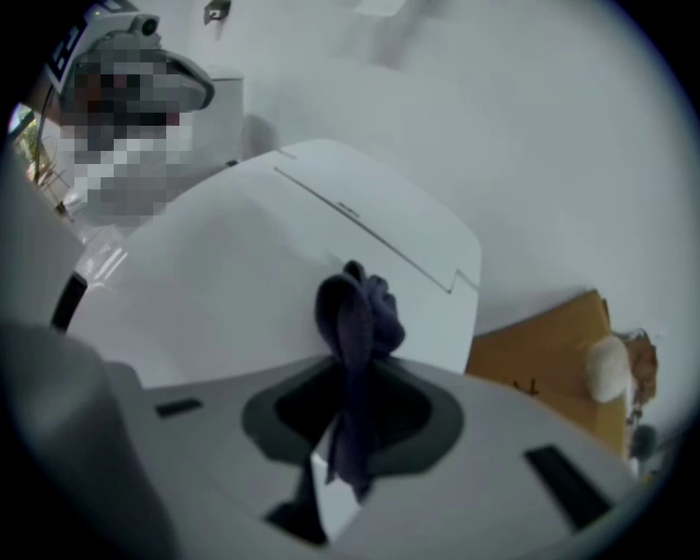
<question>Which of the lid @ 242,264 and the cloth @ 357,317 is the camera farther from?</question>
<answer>the lid</answer>
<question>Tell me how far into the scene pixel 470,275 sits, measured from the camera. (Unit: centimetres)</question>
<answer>~21.9 centimetres</answer>
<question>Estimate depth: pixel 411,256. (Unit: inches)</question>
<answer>~7.8 inches</answer>
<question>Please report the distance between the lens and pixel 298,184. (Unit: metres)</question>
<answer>~0.202 metres</answer>
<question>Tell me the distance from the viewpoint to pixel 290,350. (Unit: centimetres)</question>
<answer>~11.9 centimetres</answer>
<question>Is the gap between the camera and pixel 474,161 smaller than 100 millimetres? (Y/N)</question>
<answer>N</answer>
